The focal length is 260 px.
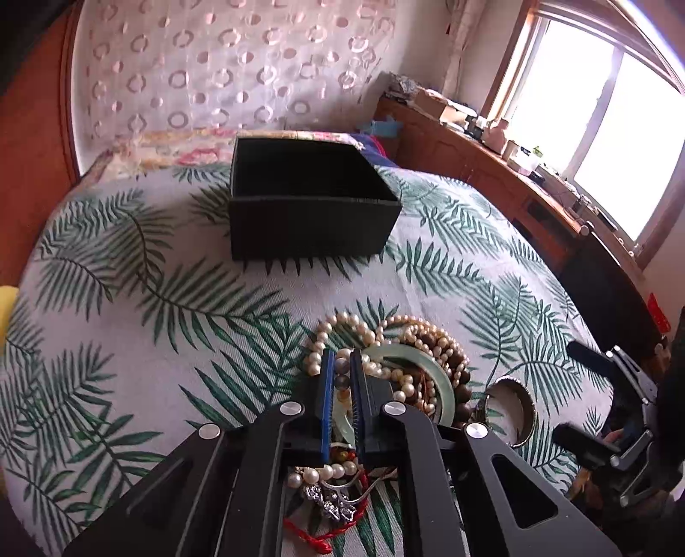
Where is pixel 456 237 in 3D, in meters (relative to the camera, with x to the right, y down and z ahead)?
(0.141, -0.067, 0.297)

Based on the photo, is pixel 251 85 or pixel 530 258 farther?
pixel 251 85

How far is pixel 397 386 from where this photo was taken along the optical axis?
14.6 cm

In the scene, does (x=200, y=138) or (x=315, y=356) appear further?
(x=200, y=138)

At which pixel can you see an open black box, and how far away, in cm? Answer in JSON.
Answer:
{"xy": [308, 206], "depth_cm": 16.9}

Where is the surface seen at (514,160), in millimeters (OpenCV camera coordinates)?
(964, -732, 1099)

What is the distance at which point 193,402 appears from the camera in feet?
0.40

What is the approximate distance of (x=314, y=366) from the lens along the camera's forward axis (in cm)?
15.0

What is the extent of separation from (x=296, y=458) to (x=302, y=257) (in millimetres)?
164

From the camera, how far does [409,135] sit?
5.344 feet

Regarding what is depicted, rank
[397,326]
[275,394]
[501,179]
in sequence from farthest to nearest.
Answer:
[501,179]
[397,326]
[275,394]

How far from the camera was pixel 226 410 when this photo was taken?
0.409 ft

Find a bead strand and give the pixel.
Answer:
(341, 377)

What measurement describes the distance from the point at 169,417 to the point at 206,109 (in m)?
2.07

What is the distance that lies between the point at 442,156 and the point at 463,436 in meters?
1.75

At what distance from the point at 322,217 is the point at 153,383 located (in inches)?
6.15

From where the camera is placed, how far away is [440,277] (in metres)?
0.24

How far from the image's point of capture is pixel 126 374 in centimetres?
11.5

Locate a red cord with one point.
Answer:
(319, 541)

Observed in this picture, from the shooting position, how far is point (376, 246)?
0.22 m
